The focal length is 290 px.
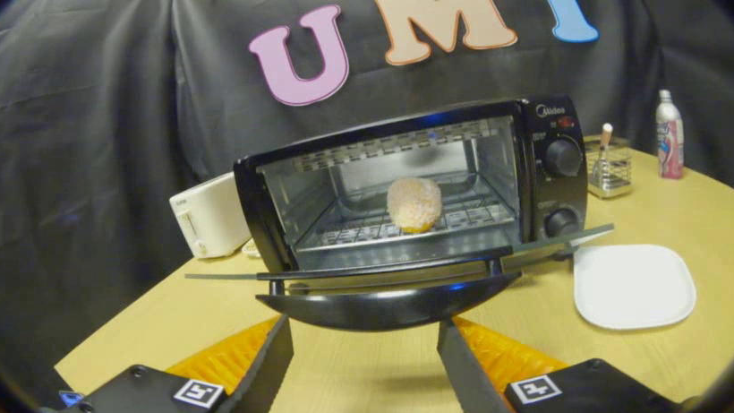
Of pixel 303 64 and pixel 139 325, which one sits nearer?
pixel 139 325

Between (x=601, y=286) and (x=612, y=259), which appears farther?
(x=612, y=259)

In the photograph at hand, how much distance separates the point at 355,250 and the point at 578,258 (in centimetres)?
26.3

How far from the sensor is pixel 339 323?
0.371 ft

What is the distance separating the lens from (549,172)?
22.3 cm

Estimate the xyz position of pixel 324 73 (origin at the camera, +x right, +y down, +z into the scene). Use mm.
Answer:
(-113, -399, 693)

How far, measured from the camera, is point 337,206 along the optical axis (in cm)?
48.1

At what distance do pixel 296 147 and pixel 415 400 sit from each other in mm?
267

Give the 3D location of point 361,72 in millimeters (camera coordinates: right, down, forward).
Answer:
(-16, -389, 669)

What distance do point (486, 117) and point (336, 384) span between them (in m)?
0.288

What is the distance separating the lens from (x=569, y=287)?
0.236 m

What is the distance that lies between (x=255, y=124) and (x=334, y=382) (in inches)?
31.57

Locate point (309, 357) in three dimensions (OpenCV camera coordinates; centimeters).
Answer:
(-5.5, 16.4, 24.1)

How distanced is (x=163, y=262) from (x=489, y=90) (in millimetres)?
1080

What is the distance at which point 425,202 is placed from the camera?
280 mm

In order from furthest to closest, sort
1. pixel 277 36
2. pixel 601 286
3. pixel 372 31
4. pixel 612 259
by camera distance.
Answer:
pixel 277 36
pixel 372 31
pixel 612 259
pixel 601 286

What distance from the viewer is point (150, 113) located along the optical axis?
70.5cm

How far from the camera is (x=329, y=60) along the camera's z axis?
67.3 centimetres

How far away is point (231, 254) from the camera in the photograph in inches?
21.79

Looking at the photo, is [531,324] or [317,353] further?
[317,353]

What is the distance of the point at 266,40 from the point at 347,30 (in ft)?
0.818

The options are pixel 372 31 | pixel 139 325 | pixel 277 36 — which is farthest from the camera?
pixel 277 36

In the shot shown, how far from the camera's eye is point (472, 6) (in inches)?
20.62
